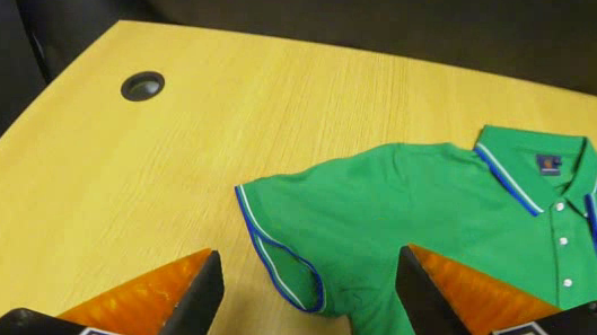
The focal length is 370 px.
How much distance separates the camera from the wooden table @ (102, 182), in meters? That's 0.286 meters.
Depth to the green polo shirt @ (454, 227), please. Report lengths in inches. It's 10.4 inches away.
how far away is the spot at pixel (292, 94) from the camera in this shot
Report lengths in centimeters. 36.9 centimeters or so.
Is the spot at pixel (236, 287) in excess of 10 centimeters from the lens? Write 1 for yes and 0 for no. 1
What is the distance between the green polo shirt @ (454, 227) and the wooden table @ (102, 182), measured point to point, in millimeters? I get 298 millimeters.
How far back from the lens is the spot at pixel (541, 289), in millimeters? Roughly 220 millimeters from the viewpoint.
